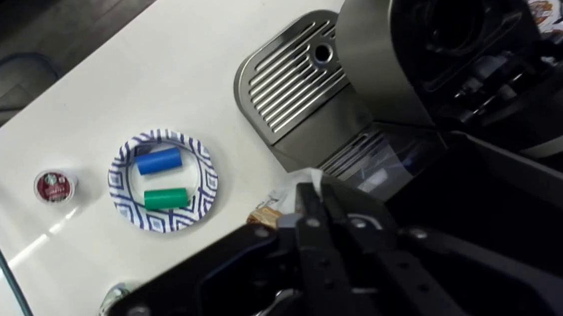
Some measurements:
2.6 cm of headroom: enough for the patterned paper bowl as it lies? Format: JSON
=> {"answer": false}
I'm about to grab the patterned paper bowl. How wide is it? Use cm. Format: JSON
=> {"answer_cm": 14.6}
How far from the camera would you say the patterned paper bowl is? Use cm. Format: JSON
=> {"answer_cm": 51.1}
